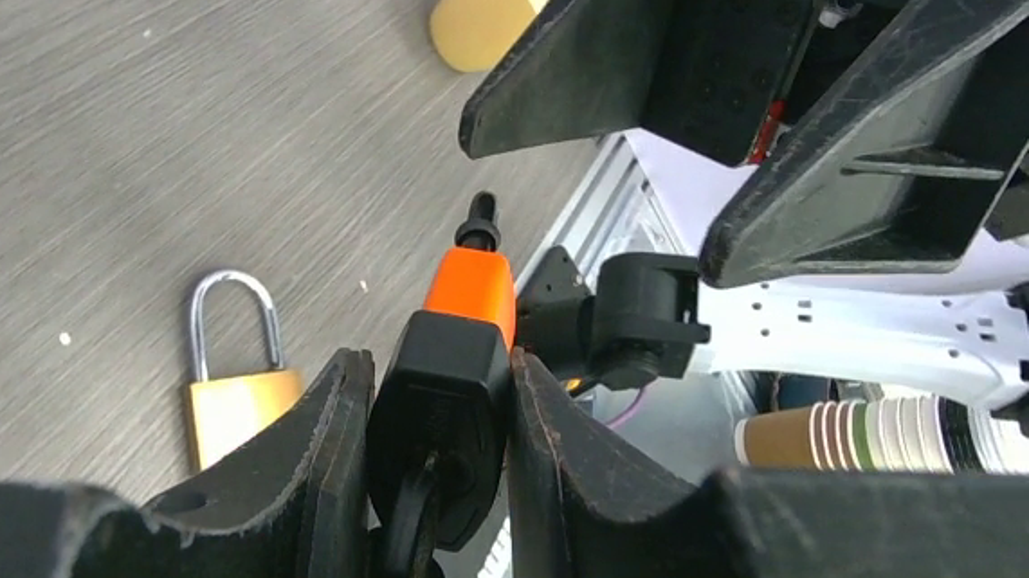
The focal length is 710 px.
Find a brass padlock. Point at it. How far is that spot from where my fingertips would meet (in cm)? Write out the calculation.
Where the fingertips would meet: at (438, 364), depth ≈ 14.9 cm
Brass padlock: at (233, 407), depth ≈ 36.3 cm
Ahead = object depth − fingertip depth = 36.3 − 14.9 = 21.4 cm
Right of the fingertips ≈ -11.0 cm
Down from the fingertips ≈ 4.9 cm
Distance = √(ahead² + right² + down²) = √(21.4² + (-11.0)² + 4.9²) = 24.6 cm
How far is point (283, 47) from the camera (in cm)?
45.5
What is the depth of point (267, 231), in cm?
41.9
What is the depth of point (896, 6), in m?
0.16
